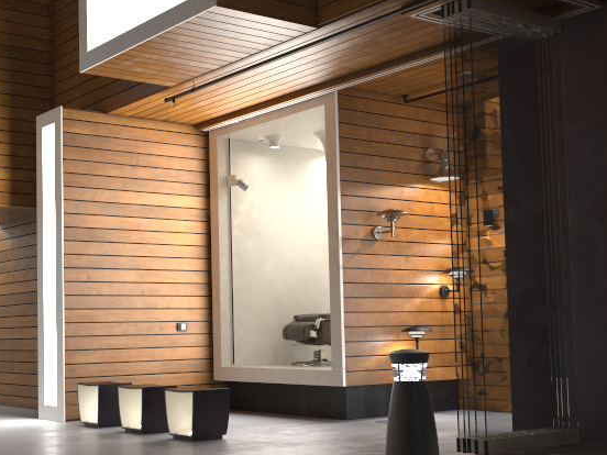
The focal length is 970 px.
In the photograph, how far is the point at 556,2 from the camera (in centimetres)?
700

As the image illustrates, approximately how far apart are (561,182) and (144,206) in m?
4.54

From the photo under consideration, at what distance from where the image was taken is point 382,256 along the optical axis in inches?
363

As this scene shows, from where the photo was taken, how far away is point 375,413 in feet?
30.2

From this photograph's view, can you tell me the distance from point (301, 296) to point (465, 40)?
196 inches

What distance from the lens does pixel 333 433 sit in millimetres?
7830

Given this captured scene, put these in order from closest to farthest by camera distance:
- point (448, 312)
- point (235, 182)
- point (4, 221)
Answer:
point (448, 312), point (235, 182), point (4, 221)

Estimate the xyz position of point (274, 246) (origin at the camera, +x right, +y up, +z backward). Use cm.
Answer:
(-33, -21, -1080)

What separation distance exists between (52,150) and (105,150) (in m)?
0.53

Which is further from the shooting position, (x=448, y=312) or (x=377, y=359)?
(x=448, y=312)

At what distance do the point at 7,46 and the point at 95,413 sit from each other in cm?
421

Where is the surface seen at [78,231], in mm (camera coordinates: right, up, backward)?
(-2210, -36, -9440)

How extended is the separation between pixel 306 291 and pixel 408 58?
3.68 m

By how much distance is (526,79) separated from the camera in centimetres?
682

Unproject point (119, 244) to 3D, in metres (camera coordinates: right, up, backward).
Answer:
(-1.86, -0.17, -9.73)

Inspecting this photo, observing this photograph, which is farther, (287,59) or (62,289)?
(62,289)

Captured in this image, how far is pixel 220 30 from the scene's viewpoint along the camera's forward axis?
23.8 feet

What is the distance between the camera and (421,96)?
9.34 metres

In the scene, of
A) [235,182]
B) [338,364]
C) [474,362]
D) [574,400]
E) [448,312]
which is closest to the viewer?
[474,362]

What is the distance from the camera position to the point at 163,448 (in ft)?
22.6

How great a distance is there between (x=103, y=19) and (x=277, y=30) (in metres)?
1.80

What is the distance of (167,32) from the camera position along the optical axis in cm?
724

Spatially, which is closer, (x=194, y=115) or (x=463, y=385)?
(x=463, y=385)
